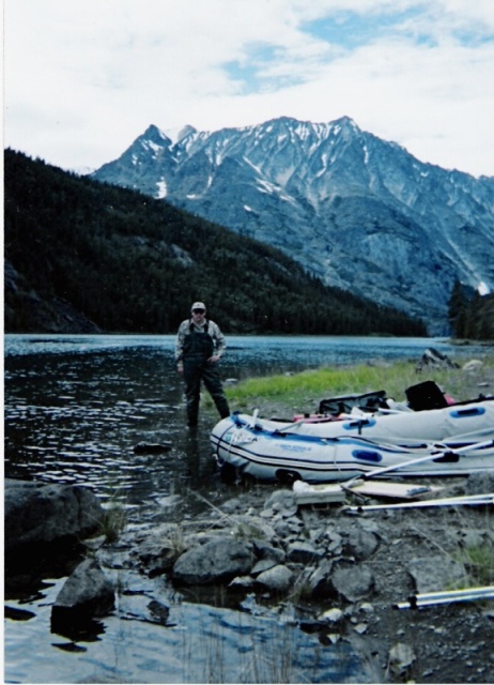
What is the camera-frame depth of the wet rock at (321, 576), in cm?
567.2
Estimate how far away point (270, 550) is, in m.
6.36
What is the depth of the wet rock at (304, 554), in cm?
630.5
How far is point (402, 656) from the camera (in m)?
4.59
